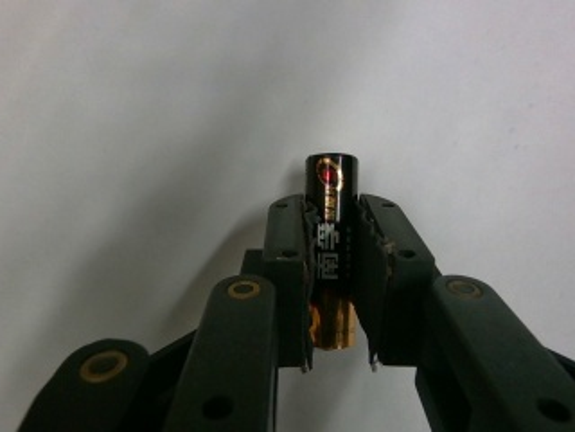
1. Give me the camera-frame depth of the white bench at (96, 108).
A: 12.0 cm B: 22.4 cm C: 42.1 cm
A: 12.0 cm
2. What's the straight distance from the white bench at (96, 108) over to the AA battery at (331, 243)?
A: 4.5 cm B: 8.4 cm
B: 8.4 cm
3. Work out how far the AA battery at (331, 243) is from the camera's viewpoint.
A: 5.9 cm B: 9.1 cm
B: 9.1 cm
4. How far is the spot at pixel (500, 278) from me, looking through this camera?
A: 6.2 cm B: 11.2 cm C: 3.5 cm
B: 11.2 cm
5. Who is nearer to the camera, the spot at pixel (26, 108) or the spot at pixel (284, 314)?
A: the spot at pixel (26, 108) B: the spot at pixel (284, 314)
B: the spot at pixel (284, 314)
